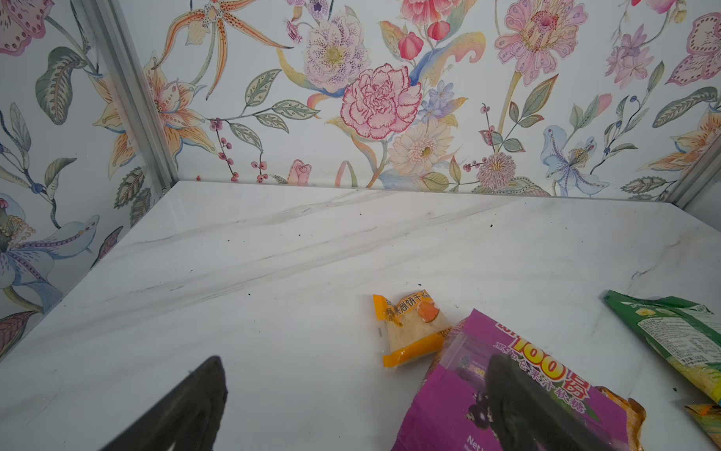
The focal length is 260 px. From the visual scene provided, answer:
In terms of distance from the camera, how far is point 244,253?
39.7 cm

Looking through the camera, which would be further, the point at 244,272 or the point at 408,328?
the point at 244,272

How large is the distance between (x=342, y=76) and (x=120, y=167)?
42.6cm

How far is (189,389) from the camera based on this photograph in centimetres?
7.7

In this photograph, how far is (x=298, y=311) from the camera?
328 millimetres

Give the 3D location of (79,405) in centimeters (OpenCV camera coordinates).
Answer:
(-25.3, 15.2, 23.7)

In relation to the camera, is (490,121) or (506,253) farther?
(490,121)

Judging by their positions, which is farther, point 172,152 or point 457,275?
point 172,152

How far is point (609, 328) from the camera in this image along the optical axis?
1.139 ft

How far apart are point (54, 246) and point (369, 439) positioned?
1.547 ft

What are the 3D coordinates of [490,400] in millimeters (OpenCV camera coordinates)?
(46, 58, 95)

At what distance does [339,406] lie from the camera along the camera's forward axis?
0.255 metres

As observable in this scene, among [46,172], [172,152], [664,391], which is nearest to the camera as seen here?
[664,391]

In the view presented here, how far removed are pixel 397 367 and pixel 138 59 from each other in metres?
0.610

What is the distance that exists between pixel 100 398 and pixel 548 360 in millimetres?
412

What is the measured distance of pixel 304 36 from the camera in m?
0.453

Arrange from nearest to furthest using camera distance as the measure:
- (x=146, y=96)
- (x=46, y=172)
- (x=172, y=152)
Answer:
(x=46, y=172) < (x=146, y=96) < (x=172, y=152)

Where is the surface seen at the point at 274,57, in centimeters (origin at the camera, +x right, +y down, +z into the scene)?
(-15.4, -28.0, 46.6)

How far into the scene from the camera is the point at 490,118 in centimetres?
55.5

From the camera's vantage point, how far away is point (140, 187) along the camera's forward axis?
0.508 metres

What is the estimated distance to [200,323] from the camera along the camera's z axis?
0.306m

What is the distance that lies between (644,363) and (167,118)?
31.84 inches

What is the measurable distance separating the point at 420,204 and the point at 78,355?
20.39 inches
